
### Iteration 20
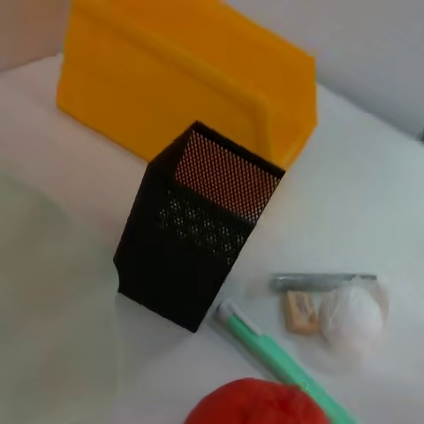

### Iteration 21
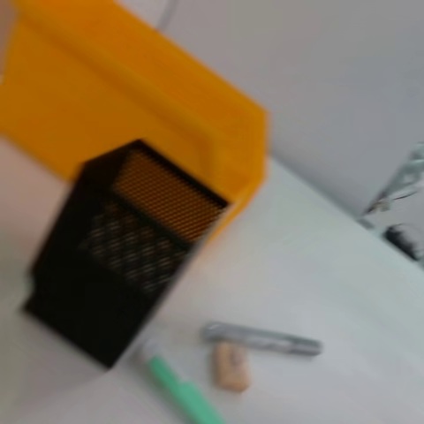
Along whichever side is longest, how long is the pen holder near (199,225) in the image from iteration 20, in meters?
~0.126 m

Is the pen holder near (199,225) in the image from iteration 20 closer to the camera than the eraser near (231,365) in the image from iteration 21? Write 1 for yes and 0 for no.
1

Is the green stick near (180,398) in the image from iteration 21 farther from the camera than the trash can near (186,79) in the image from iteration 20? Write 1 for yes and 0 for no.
0

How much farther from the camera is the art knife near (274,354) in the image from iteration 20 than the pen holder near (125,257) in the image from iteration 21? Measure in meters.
0.083 m

